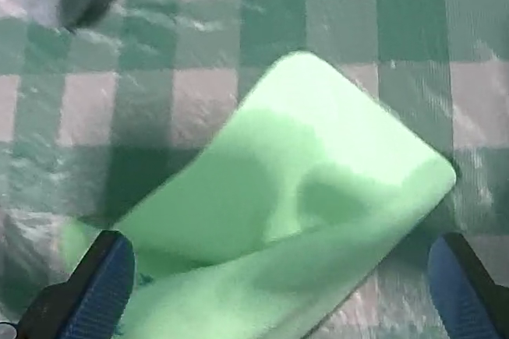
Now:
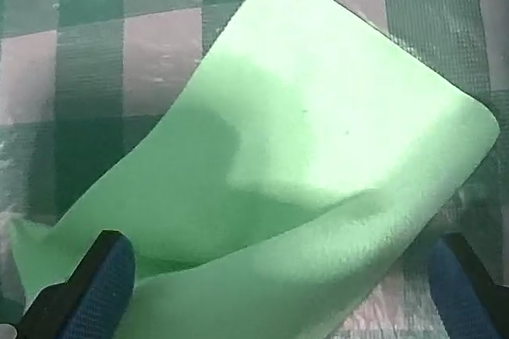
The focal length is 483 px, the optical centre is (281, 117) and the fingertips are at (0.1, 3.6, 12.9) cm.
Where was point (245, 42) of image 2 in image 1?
[269, 98]
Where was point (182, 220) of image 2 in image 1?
[212, 231]
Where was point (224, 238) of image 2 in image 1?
[243, 246]
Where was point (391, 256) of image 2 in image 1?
[367, 268]
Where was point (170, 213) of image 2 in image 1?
[203, 225]
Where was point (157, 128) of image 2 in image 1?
[196, 159]
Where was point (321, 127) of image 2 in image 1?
[323, 167]
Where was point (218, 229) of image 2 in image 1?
[239, 239]
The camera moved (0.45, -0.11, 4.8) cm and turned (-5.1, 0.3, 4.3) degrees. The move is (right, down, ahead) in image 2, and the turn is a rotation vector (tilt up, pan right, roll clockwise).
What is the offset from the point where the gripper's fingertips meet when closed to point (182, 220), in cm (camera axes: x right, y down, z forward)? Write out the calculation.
Same point in image 1: (212, 231)
Lens distortion: small
Without the rotation = (212, 231) rotated by (5.1, -0.3, -4.3) degrees = (218, 191)
Parallax in x = 218 - 182 = 36 px
Pixels from centre = 218 - 281 = -63 px
Depth = (focal length · move right - pixels from centre · move ahead) / parallax = (483 · 0.45 - (-63) · 4.8) / 36 = (217.35 - (-302.4)) / 36 = 519.75 / 36 = 14.4 cm
Right of the camera = (x - centre x) · depth / focal length = (182 - 281) · 14.4 / 483 = -3.0 cm
Down from the camera = (y - centre y) · depth / focal length = (220 - 117) · 14.4 / 483 = 3.1 cm
From the fingertips = (right, down, depth) - fingertips = (-3.0, 3.1, 14.4) - (0.1, 3.6, 12.9) = (-3.1, -0.5, 1.5) cm
Between the fingers? no
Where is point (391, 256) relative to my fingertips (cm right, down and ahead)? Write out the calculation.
Same point in image 1: (367, 268)
Lens distortion: small
Without the rotation = (367, 268) rotated by (5.1, -0.3, -4.3) degrees = (372, 215)
Parallax in y = 215 - 256 = -41 px
Pixels from centre = 215 - 117 = 98 px
Depth = (focal length · move down - pixels from centre · move ahead) / parallax = (483 · (-0.11) - 98 · 4.8) / (-41) = (-53.13 - 470.4) / (-41) = -523.53 / (-41) = 12.8 cm
Right of the camera ≈ 3.1 cm
Down from the camera ≈ 3.9 cm
From the fingertips = (right, down, depth) - fingertips = (3.1, 3.9, 12.8) - (0.1, 3.6, 12.9) = (3.0, 0.3, -0.1) cm
Between the fingers? maybe
